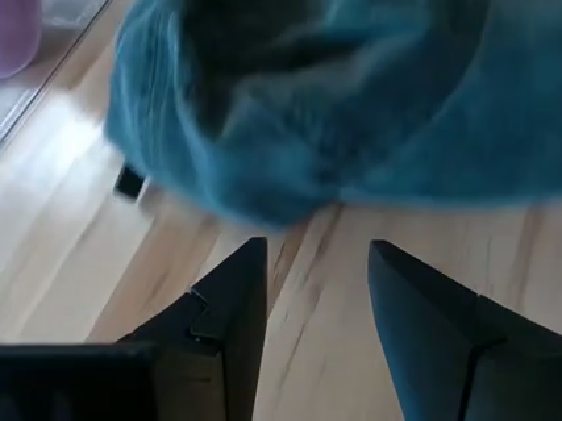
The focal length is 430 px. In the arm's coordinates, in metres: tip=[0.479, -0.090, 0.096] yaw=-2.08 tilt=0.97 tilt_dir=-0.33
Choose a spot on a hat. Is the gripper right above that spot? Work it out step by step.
Hat: pixel (390, 80)
Spot straight below the gripper: (364, 343)
Offset right in the picture ≈ 0.025 m
Offset up in the picture ≈ 0.083 m
Picture right, in the arm's axes = (cos(yaw), sin(yaw)) = (cos(-2.08), sin(-2.08)) = (-0.487, -0.873)
Picture up, in the arm's axes = (-sin(yaw), cos(yaw)) = (0.873, -0.487)
Move = offset right × picture right + offset up × picture up = 0.025 × (-0.487, -0.873) + 0.083 × (0.873, -0.487) = (0.060, -0.062) m
Target = tip + move = (0.479, -0.090) + (0.060, -0.062) = (0.539, -0.152) m
Length of the move = √(0.060² + (-0.062)²) = 0.086 m
Lined up (within 0.02 m)? 0.086 ≥ 0.02, so no
